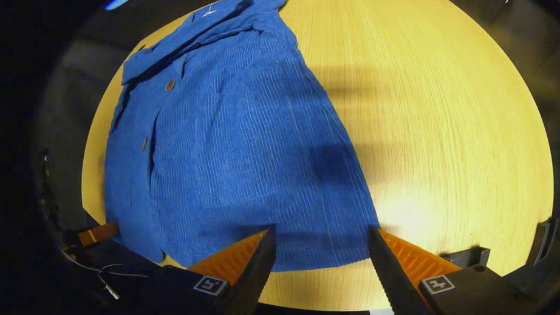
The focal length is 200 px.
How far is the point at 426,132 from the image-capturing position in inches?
5.72

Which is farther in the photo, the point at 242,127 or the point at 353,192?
the point at 242,127

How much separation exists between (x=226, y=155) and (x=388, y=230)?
177 millimetres

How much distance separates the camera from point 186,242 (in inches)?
7.52

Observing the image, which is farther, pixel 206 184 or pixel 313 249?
pixel 206 184

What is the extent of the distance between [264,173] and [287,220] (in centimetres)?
5.2

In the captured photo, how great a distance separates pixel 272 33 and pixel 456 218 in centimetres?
32.8

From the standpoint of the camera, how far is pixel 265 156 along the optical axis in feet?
0.60

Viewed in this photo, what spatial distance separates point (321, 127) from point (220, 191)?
124mm

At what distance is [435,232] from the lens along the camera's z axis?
0.12 m

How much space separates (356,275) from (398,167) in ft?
0.40

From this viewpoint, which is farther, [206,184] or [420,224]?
[206,184]

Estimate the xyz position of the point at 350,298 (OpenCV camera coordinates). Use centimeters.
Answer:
(6.0, 15.8, 13.2)

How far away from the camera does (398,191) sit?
0.474 feet

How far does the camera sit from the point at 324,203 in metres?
0.16

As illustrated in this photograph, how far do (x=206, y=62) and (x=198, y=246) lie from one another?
266 mm

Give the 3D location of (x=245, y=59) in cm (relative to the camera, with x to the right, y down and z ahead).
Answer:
(-5.1, -14.4, 22.1)

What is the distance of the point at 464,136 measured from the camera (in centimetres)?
12.9

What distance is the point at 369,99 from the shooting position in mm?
172

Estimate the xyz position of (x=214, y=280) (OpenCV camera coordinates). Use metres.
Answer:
(-0.036, 0.067, 0.073)

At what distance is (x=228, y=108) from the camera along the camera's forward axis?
209 mm
